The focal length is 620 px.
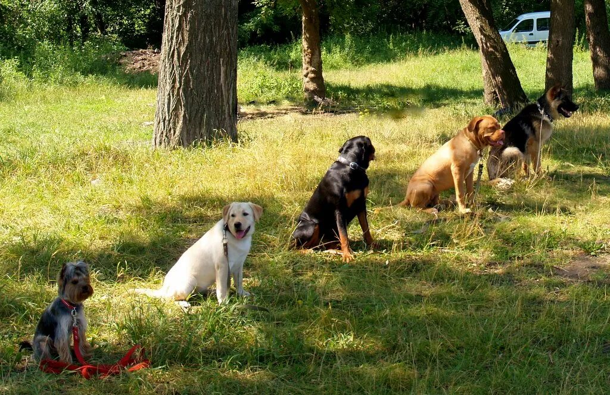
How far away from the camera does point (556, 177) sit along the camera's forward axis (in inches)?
353

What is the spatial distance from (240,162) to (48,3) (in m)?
22.4

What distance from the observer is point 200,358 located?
4.26 meters

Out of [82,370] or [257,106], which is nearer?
[82,370]

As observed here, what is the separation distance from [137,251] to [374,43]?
77.6 ft

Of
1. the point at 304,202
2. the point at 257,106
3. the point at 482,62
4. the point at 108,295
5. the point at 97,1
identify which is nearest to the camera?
the point at 108,295

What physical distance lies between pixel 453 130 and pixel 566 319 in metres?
7.18

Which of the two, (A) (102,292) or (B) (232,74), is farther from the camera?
(B) (232,74)

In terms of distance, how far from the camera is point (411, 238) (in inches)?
265

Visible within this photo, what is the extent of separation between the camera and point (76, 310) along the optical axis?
4.12 meters

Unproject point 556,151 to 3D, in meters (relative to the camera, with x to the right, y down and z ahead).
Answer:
(4.11, -0.75, 10.12)

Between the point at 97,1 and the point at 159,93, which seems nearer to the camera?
the point at 159,93

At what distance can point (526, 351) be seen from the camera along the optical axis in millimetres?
4391

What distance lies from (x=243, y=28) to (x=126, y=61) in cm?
798

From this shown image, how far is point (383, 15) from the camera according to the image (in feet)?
113

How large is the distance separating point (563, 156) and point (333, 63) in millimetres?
16672

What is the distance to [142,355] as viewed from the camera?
4.28 metres

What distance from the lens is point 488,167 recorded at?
29.7 feet

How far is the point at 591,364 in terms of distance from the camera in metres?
4.19

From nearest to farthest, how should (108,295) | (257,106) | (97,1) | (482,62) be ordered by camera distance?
(108,295), (482,62), (257,106), (97,1)

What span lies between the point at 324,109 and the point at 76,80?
853cm

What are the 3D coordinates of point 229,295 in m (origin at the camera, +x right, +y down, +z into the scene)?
(-0.62, 0.80, 5.06)

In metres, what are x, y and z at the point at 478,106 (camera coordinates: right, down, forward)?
(3.98, -2.08, 14.24)
